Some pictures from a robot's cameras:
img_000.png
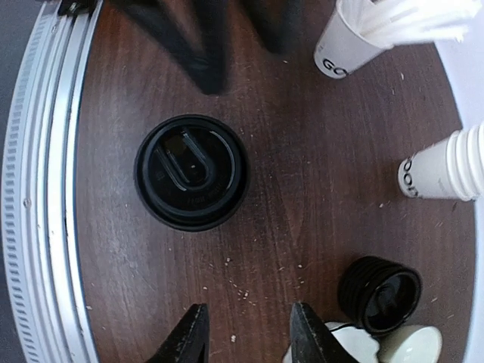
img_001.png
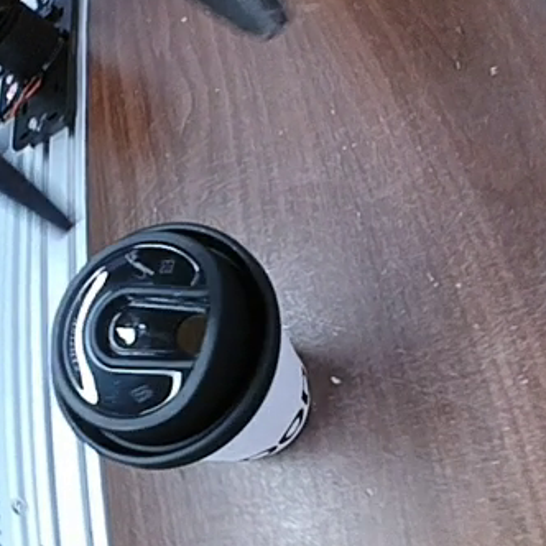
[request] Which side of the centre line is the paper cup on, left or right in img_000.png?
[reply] Right.
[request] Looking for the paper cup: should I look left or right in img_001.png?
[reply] Left.
